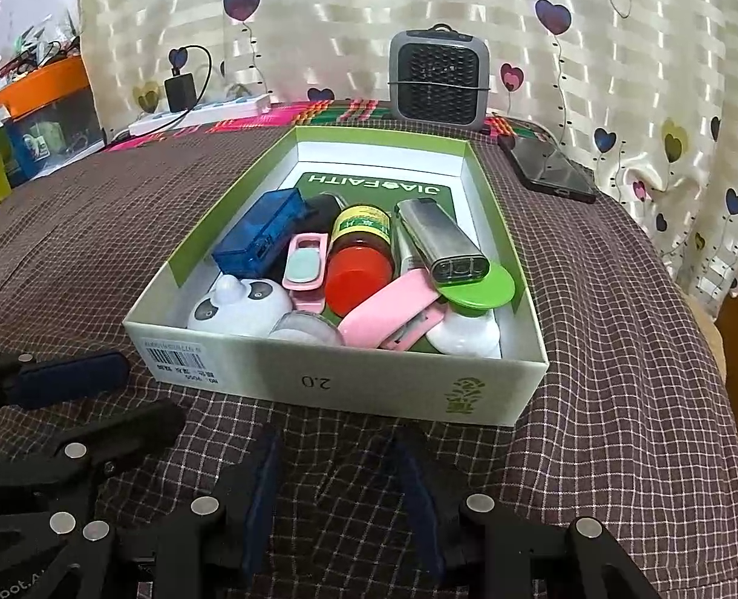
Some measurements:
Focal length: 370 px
Which one is closer up, the green-and-white box at pixel (340, 370) or the silver lighter-like block at pixel (440, 243)?
=> the green-and-white box
From this vantage point, how far off is the small pink clip at pixel (307, 265)? In cm, please. Roughly is fine.
=> 16 centimetres
Is the pink case at pixel (392, 310) farther from the camera than point (507, 91)?
=> no
What depth does the camera see the green disc at pixel (480, 289) at? In cm, please. Roughly is fine.
=> 13 centimetres
the depth at point (242, 482)? In cm, please. Roughly is fine.
=> 8 centimetres
